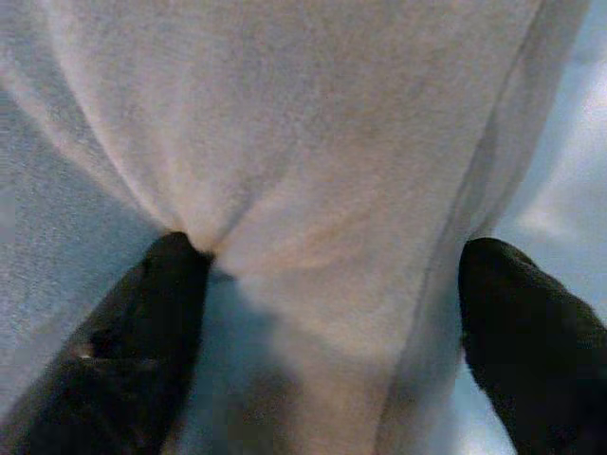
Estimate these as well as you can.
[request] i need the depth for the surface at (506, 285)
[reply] It's about 77 mm away.
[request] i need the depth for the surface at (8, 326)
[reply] It's about 85 mm away.
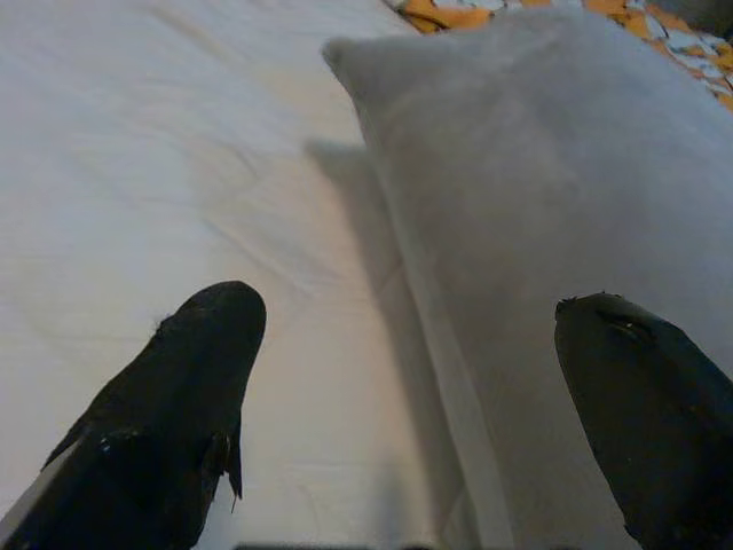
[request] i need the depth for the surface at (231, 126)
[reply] It's about 362 mm away.
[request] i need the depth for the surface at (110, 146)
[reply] It's about 310 mm away.
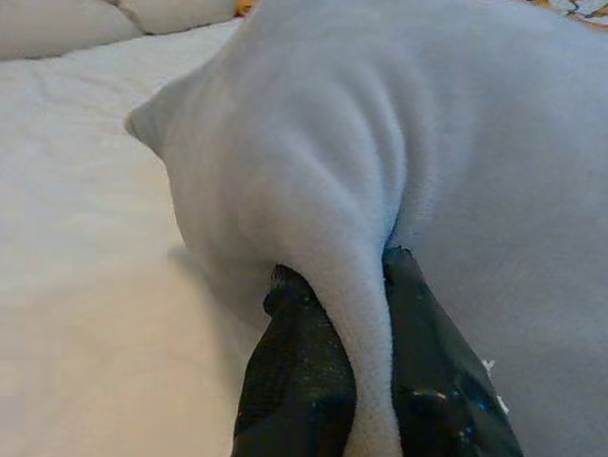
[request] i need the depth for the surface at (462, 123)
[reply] It's about 108 mm away.
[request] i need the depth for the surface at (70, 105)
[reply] It's about 698 mm away.
